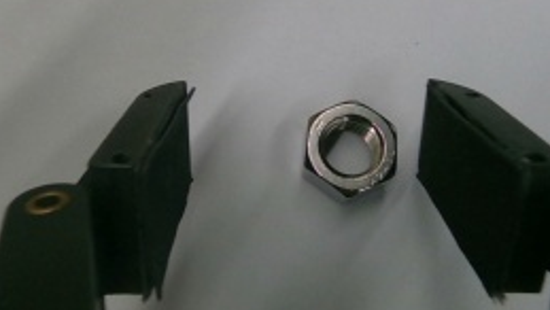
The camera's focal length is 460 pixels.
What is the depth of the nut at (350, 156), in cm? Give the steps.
Physical size ≈ 2.3 cm
Edges: (350, 102), (350, 198)
Size in the image = 198 - 102 = 96 px
Distance = focal length * physical size / size in the image = 460 * 2.3 / 96 = 11.0 cm
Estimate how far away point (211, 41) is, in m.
0.13
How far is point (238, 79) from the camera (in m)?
0.12
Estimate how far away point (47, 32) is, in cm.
13.1
